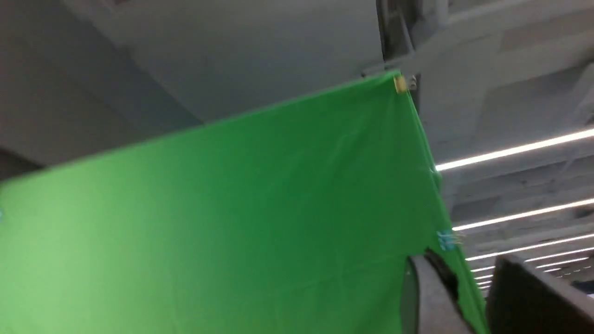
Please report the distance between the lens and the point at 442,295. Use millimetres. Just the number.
89
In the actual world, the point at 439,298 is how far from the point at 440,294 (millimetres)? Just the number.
1
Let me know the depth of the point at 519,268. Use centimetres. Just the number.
9.7
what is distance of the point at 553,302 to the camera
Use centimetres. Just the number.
8.6
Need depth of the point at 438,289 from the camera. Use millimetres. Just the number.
91
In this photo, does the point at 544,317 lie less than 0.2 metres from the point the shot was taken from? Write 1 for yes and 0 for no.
1
